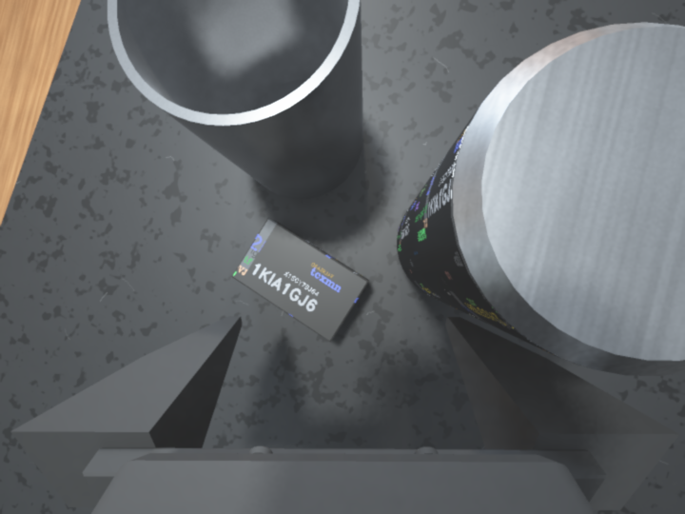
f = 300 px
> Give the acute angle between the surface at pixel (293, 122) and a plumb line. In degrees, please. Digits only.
0
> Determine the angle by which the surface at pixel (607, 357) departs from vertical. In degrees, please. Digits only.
46
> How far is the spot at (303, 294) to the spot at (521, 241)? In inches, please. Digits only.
4.7
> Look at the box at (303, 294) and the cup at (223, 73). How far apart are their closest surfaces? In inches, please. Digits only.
0.6
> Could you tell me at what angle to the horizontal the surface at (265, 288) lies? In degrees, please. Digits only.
0
